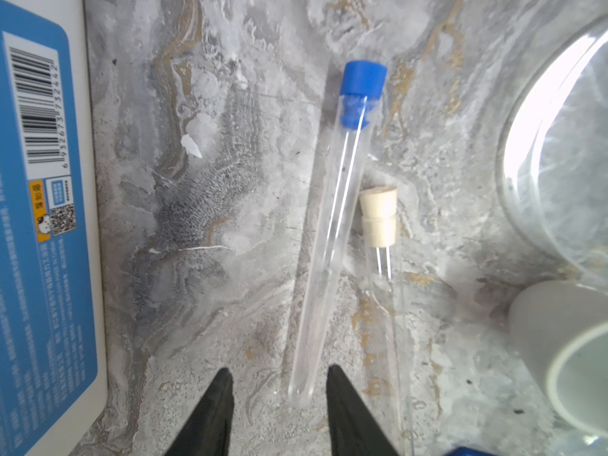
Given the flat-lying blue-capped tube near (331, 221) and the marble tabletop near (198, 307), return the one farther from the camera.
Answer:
marble tabletop
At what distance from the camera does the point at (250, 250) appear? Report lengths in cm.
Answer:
13
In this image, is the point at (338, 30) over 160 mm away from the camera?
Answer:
No
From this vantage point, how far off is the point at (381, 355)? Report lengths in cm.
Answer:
14
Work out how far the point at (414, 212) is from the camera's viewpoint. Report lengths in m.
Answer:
0.12
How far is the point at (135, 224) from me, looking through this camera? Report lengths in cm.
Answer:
14
